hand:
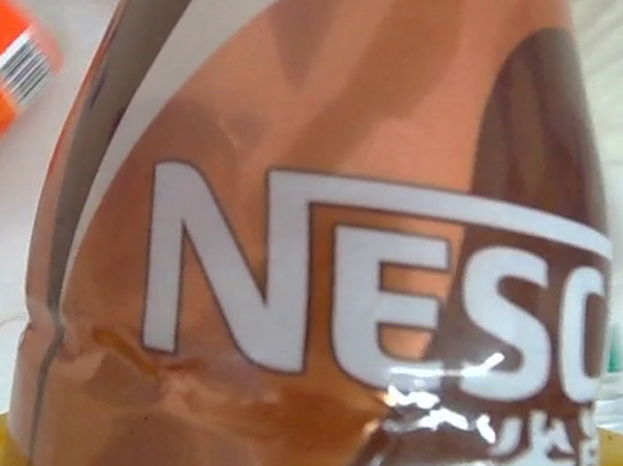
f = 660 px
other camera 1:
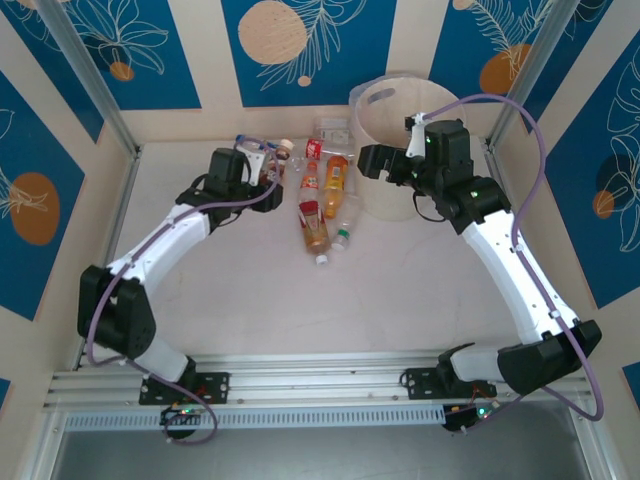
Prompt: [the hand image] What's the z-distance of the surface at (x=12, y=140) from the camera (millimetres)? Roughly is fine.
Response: 290

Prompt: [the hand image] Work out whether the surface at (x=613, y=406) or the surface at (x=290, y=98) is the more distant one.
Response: surface at (x=613, y=406)

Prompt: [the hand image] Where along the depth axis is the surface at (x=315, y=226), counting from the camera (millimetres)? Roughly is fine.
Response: 51

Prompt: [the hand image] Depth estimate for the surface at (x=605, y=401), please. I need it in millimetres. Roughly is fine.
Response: 284

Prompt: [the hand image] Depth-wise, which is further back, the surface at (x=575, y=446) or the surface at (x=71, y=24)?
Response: surface at (x=71, y=24)

